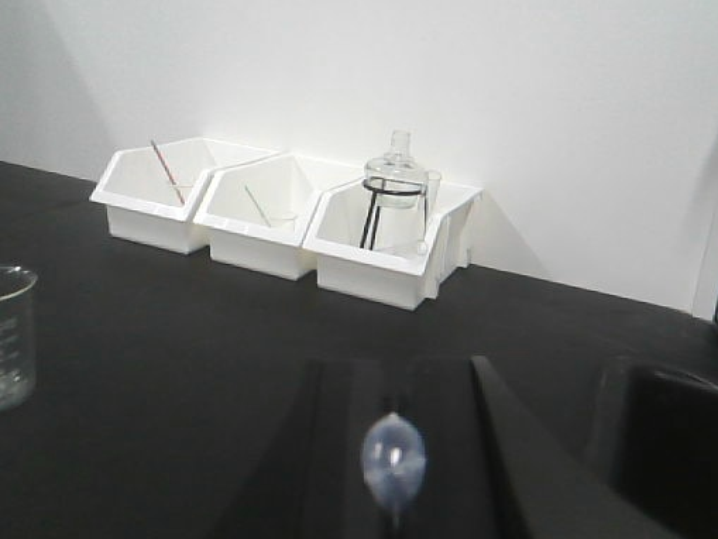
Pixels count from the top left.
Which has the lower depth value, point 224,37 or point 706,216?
Point 706,216.

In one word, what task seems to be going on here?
Sorting

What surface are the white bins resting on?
The white bins are resting on a flat black surface.

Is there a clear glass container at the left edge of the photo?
Yes, a clear glass beaker is partly visible at the left edge.

